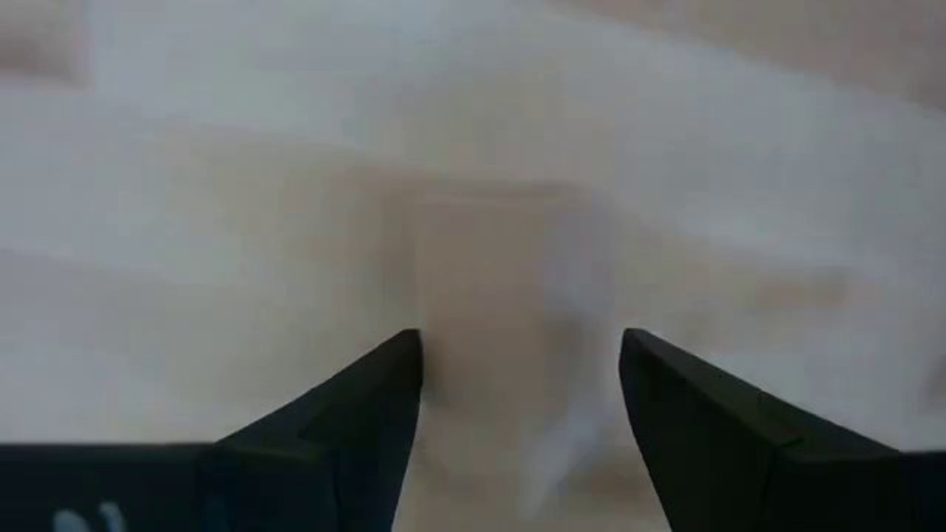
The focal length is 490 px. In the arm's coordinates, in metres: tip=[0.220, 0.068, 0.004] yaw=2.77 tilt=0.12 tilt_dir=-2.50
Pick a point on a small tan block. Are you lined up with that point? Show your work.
Small tan block: at (495, 274)
Spot straight below the gripper: (517, 324)
Gap right in the image: about -0.005 m
Gap up in the image: about 0.014 m
Image right, in the arm's axes = (cos(yaw), sin(yaw)) = (cos(2.77), sin(2.77)) = (-0.932, 0.363)
Image up, in the arm's axes = (-sin(yaw), cos(yaw)) = (-0.363, -0.932)
Move = gap right * image right + gap up * image up = -0.005 * (-0.932, 0.363) + 0.014 * (-0.363, -0.932) = (0.000, -0.015) m
Goal = tip + move = (0.220, 0.068) + (0.000, -0.015) = (0.220, 0.053) m
Length of the move = sqrt(0.000^2 + (-0.015)^2) = 0.015 m
Lined up (within 0.02 m)? 0.015 < 0.02, so yes
